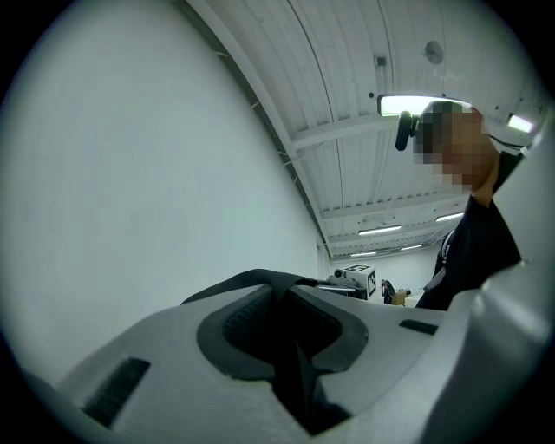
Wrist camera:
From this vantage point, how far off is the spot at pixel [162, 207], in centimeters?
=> Around 34.1cm
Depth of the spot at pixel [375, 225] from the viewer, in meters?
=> Around 3.283m
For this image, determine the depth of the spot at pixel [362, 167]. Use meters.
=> Around 1.681m
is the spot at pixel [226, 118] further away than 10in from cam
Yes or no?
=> Yes
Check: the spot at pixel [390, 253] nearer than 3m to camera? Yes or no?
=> No
